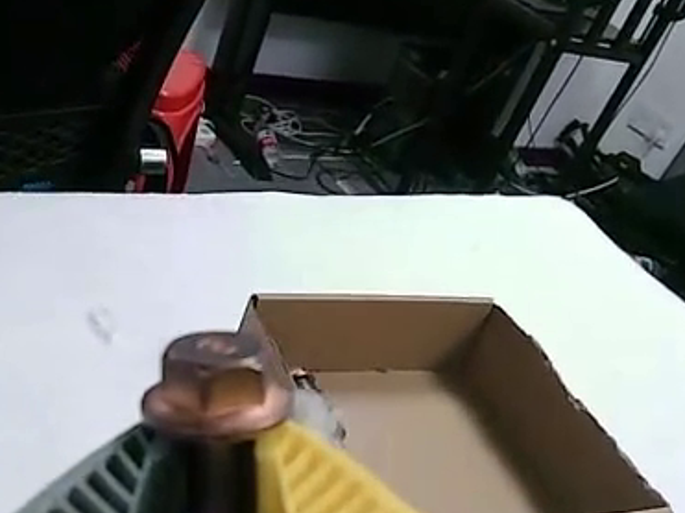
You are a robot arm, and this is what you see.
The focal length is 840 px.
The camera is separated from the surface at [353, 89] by 212.6 cm.
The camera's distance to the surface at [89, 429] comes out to 31.3 cm.
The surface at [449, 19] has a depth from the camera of 205.7 cm.
